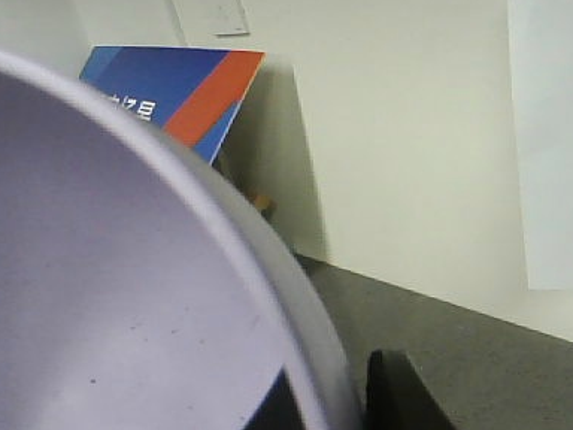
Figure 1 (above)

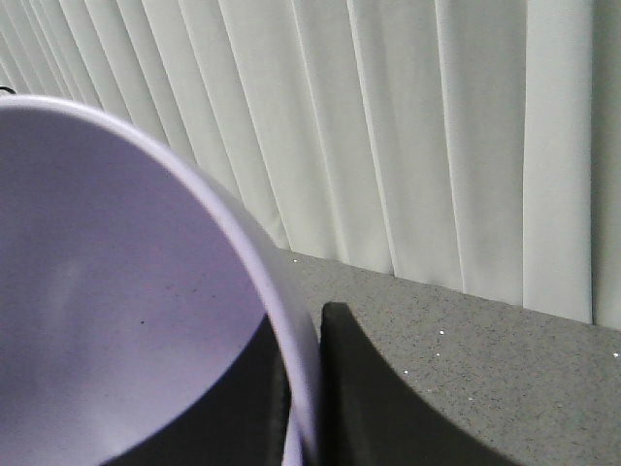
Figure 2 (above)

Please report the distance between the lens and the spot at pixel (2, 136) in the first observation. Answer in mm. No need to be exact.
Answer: Around 144 mm
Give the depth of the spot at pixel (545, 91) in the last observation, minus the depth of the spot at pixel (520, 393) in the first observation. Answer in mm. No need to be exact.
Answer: -177 mm
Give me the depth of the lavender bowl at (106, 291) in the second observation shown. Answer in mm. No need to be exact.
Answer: Around 177 mm
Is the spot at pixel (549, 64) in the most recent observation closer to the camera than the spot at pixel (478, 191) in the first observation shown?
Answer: Yes
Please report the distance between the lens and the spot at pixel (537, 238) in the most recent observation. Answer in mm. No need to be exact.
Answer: Around 681 mm
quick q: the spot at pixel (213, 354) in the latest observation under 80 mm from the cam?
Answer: No
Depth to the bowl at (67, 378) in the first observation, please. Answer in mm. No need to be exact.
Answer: Around 174 mm
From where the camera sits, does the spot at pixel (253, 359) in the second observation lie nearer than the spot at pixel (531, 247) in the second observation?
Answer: Yes
